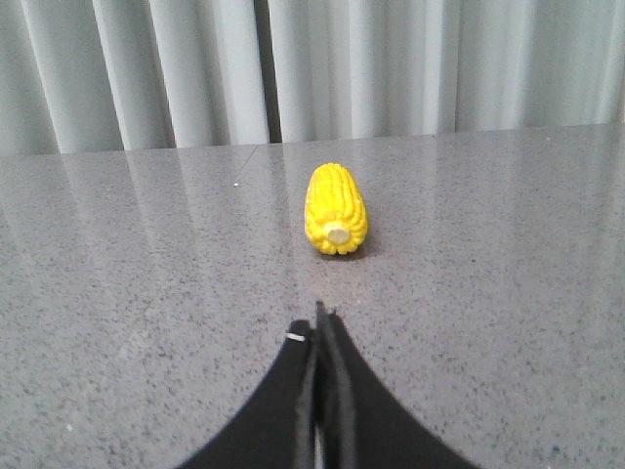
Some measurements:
the corn seen at (337, 225) depth from viewpoint ... 367 millimetres
lateral correction for the corn seen at (337, 225) ... right
